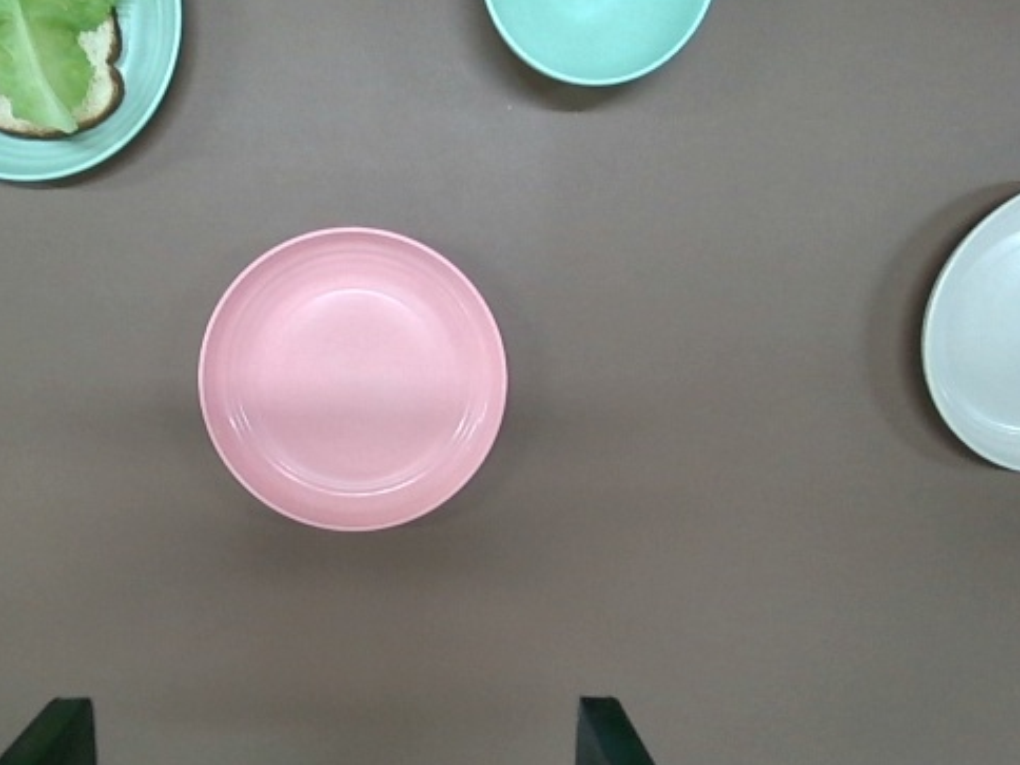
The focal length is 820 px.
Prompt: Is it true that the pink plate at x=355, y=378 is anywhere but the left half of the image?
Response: no

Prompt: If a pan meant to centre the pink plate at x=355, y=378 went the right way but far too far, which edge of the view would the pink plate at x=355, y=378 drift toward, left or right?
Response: right

